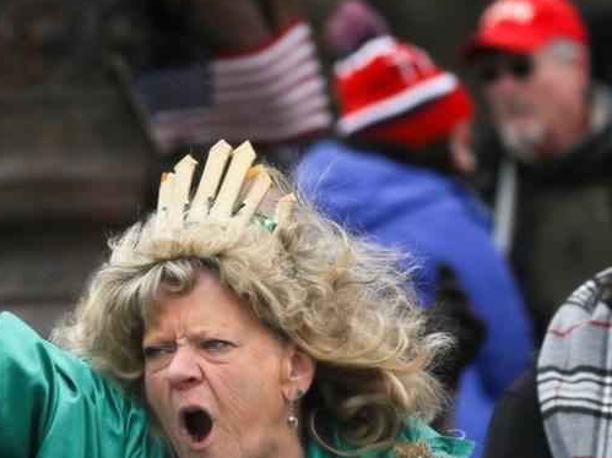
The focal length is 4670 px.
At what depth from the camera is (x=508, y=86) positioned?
15.4 m

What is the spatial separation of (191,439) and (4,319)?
381 mm

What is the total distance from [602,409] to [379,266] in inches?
26.3

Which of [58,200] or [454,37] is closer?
[58,200]

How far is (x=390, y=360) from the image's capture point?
8.26 metres

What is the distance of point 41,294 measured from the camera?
47.1 feet

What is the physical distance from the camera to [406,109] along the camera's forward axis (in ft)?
44.6

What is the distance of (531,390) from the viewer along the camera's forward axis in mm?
9262

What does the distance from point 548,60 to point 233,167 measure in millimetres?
6981

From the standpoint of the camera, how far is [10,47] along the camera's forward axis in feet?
47.0

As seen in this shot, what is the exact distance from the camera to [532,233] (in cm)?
1500

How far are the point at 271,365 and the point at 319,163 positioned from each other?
4415mm

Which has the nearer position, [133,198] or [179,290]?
[179,290]

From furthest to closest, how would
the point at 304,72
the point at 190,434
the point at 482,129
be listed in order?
the point at 482,129 → the point at 304,72 → the point at 190,434

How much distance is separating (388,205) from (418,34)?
19.0 m

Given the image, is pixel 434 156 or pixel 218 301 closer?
pixel 218 301

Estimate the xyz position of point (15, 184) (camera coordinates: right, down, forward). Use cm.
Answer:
(-89, -14, 1429)

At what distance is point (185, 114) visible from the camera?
13.1 meters

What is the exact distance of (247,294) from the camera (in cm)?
798

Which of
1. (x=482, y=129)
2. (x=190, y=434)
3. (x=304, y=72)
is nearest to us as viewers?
(x=190, y=434)

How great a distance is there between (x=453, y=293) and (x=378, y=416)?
14.2ft

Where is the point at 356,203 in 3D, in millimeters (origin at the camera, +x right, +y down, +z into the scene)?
(135, -67, 12522)

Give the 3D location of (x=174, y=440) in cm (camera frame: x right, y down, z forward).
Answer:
(-22, 36, 795)
